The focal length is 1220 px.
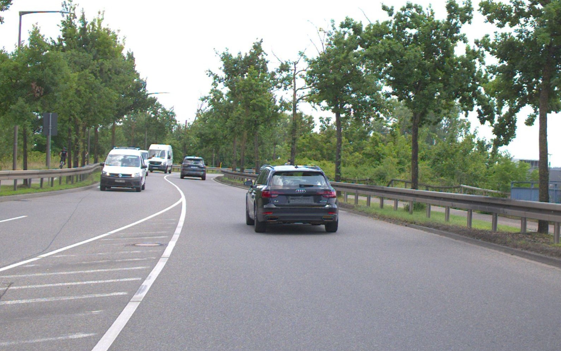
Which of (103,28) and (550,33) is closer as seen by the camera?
(550,33)

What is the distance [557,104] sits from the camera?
75.5ft

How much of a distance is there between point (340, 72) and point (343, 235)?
21945 mm

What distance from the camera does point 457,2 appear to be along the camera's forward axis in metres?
34.5

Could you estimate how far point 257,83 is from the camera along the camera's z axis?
70779mm

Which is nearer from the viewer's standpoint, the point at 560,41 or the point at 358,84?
the point at 560,41

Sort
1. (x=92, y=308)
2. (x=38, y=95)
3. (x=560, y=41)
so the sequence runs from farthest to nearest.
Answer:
(x=38, y=95) → (x=560, y=41) → (x=92, y=308)

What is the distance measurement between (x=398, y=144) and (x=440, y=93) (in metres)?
31.8

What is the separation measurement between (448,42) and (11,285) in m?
22.6

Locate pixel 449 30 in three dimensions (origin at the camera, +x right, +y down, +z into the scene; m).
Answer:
(4.92, -4.21, 35.48)

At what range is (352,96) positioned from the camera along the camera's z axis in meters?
48.6

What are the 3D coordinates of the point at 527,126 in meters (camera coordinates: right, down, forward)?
(5.05, -1.00, 24.87)

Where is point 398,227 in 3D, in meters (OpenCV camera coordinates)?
(2.77, 1.22, 28.50)

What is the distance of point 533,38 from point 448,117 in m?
15.0

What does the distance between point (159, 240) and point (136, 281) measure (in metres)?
7.98

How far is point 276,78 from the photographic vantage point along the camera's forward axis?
2842 inches

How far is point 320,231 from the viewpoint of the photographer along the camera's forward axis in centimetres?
2684

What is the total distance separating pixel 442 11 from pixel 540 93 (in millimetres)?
12589

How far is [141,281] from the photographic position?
15.6m

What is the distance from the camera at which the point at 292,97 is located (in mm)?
71609

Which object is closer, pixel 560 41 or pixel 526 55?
pixel 560 41

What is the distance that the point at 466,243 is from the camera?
23.4m

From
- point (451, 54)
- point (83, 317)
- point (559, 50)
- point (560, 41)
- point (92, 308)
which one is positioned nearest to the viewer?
point (83, 317)
